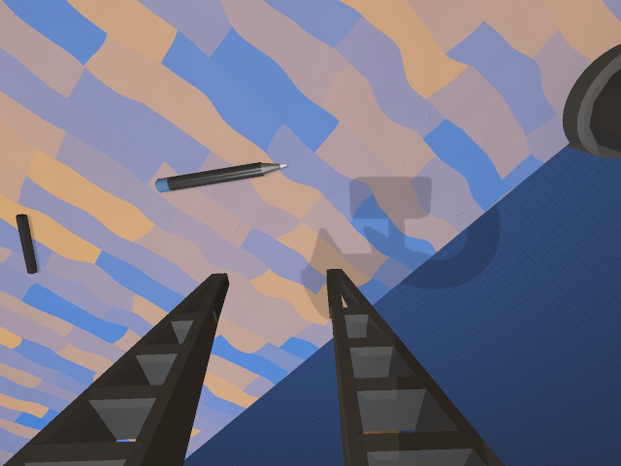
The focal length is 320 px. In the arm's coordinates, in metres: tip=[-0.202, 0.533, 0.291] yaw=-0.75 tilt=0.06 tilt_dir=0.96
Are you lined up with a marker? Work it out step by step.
Marker: at (215, 176)
Going straight down, the gripper lands at: (296, 146)
Gap right in the picture ≈ -0.074 m
Gap up in the picture ≈ -0.021 m
Picture right, in the arm's axes = (cos(yaw), sin(yaw)) = (cos(-0.75), sin(-0.75)) = (0.732, -0.682)
Picture up, in the arm's axes = (-sin(yaw), cos(yaw)) = (0.682, 0.732)
Move = gap right × picture right + gap up × picture up = -0.074 × (0.732, -0.682) + (-0.021) × (0.682, 0.732) = (-0.068, 0.035) m
Goal = tip + move = (-0.202, 0.533) + (-0.068, 0.035) = (-0.270, 0.568) m
Distance to move = √((-0.068)² + 0.035²) = 0.076 m
Lined up (within 0.02 m)? 0.076 ≥ 0.02, so no
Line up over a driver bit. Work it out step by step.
Driver bit: at (26, 243)
Going straight down, the gripper lands at: (296, 146)
Gap right in the picture ≈ -0.281 m
Gap up in the picture ≈ -0.086 m
Picture right, in the arm's axes = (cos(yaw), sin(yaw)) = (cos(-0.75), sin(-0.75)) = (0.732, -0.682)
Picture up, in the arm's axes = (-sin(yaw), cos(yaw)) = (0.682, 0.732)
Move = gap right × picture right + gap up × picture up = -0.281 × (0.732, -0.682) + (-0.086) × (0.682, 0.732) = (-0.264, 0.129) m
Goal = tip + move = (-0.202, 0.533) + (-0.264, 0.129) = (-0.466, 0.662) m
Distance to move = √((-0.264)² + 0.129²) = 0.294 m
Lined up already (within 0.02 m)? 0.294 ≥ 0.02, so no
